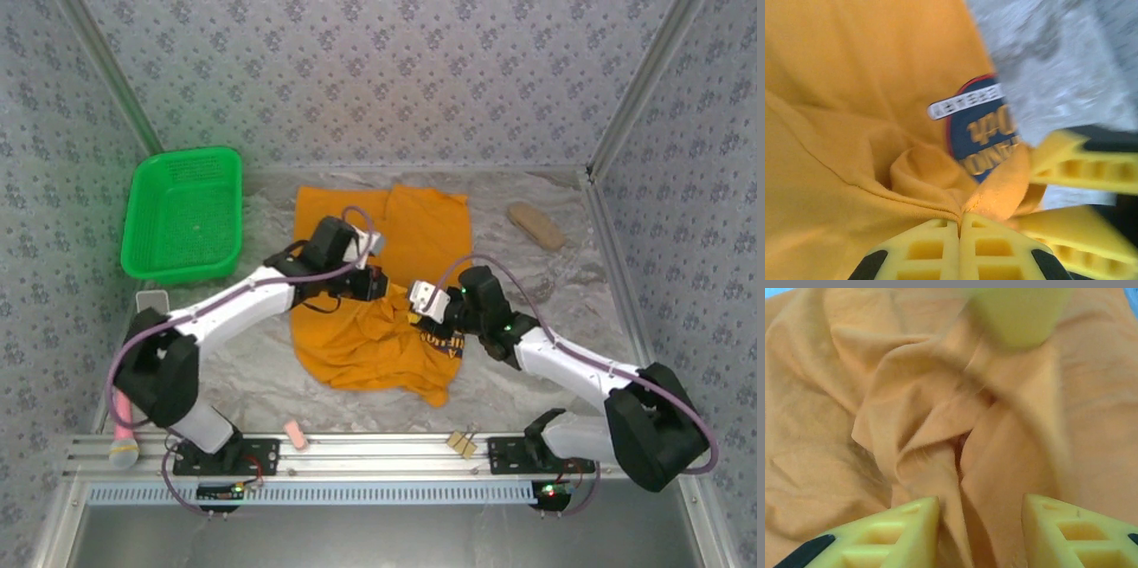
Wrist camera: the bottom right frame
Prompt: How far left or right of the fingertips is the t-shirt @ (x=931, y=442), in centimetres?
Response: 2.5 cm to the left

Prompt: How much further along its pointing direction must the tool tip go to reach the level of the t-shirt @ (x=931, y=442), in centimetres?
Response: About 4.3 cm

